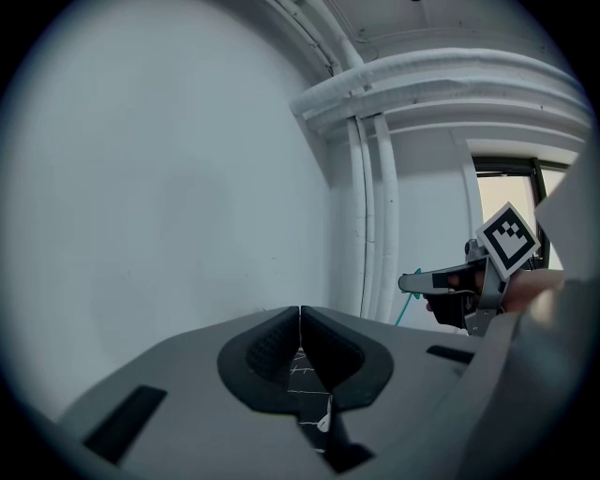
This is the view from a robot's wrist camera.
* **closest to lens, the surface at column 275, row 224 or the surface at column 232, row 211:** surface at column 232, row 211
* **the surface at column 275, row 224 distance from the surface at column 367, row 248 (inches):** 23.3
* **the surface at column 367, row 287 / the surface at column 379, row 173 distance (inches):** 33.0
